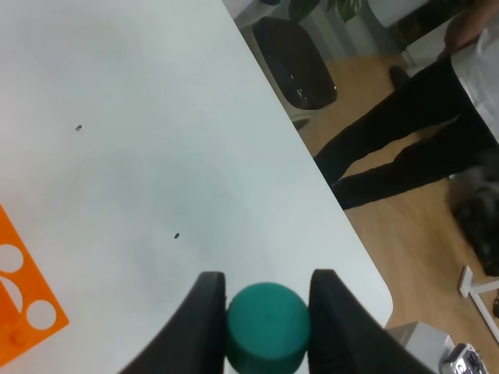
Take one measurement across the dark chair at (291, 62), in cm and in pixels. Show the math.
True size ≈ 31.6 cm
Edges: (265, 17), (318, 109)
Apparent size = √((318 − 265)² + (109 − 17)²) = 106 px
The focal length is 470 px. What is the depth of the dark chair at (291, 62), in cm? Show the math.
Depth = focal length × true size ÷ apparent size = 470 × 31.6 ÷ 106 = 140.1 cm
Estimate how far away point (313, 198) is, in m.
0.641
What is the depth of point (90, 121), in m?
0.413
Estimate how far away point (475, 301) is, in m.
3.278
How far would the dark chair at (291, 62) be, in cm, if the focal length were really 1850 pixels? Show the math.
Depth = focal length × true size ÷ apparent size = 1850 × 31.6 ÷ 106 = 551.5 cm
